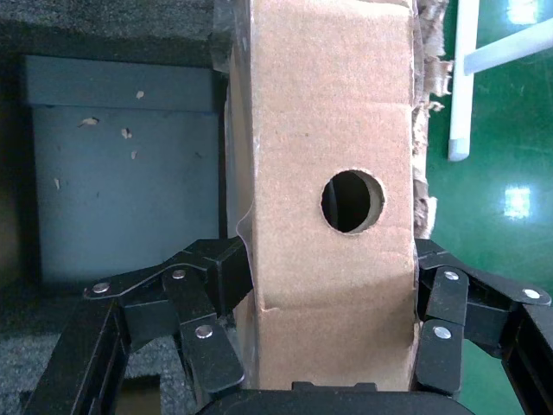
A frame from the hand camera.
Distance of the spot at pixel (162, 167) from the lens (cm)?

36.8 cm

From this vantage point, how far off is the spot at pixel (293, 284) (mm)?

118 mm

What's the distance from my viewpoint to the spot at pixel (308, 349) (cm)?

12.1 cm

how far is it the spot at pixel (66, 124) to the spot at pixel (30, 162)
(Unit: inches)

1.9 in

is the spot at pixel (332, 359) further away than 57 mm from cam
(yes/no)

yes

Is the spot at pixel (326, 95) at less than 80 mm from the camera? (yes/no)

no

